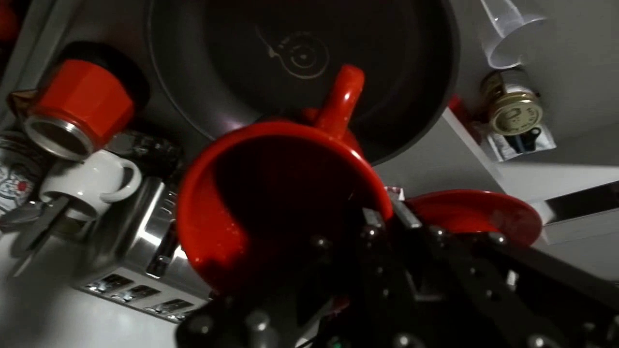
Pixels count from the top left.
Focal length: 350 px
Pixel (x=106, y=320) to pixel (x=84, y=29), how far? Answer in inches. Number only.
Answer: 21.5
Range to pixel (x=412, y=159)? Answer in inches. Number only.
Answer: 20.6
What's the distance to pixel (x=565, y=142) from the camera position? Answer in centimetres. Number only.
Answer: 68.7
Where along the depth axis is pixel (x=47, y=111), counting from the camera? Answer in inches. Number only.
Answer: 15.4
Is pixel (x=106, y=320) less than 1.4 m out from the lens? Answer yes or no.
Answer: Yes
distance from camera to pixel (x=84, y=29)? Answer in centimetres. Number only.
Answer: 42.2
